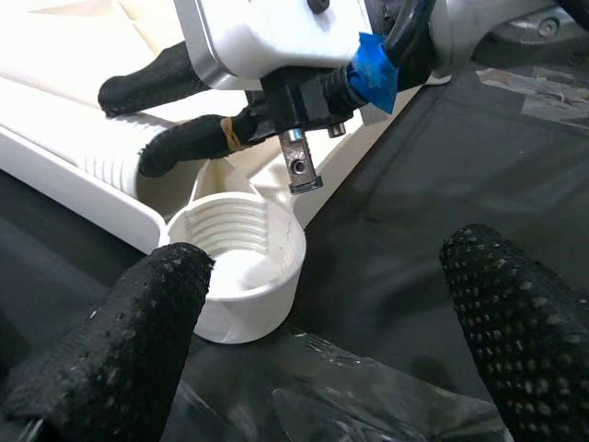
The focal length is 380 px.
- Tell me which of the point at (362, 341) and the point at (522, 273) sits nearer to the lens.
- The nearer one is the point at (522, 273).
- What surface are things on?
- They are on a dark, black surface partly covered with clear plastic or tape.
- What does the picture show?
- A robot gripper with black textured fingers is near a white threaded plastic socket on a white frame, with another gripper reaching in from above.
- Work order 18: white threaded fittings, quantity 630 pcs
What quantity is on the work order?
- 630 pcs
